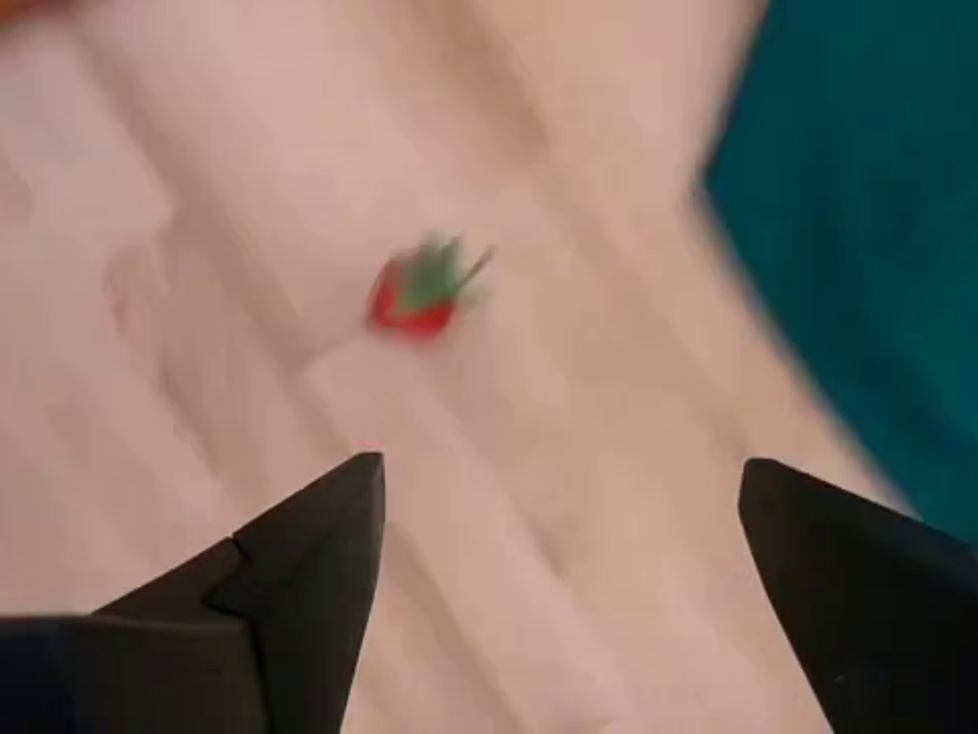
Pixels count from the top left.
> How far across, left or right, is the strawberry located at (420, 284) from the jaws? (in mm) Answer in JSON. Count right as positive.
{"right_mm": -40}
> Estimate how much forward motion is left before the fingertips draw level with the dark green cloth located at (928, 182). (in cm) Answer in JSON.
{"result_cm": 17.0}
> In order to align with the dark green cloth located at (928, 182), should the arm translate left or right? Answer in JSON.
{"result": "right"}
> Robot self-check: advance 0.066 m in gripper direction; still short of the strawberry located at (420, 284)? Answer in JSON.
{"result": true}
